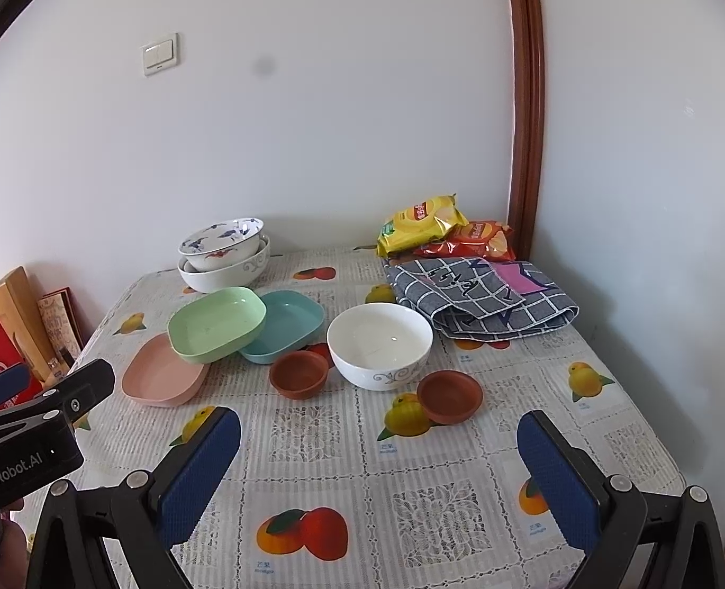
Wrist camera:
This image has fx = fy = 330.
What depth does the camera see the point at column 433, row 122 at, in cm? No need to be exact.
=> I'd say 64cm.
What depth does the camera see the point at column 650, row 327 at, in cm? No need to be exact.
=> I'd say 38cm.
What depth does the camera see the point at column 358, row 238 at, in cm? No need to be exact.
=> I'd say 76cm.
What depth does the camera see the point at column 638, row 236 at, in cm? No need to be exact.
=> I'd say 40cm.
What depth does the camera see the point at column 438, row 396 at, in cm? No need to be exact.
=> I'd say 34cm.
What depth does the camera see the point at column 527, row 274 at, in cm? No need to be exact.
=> I'd say 51cm.
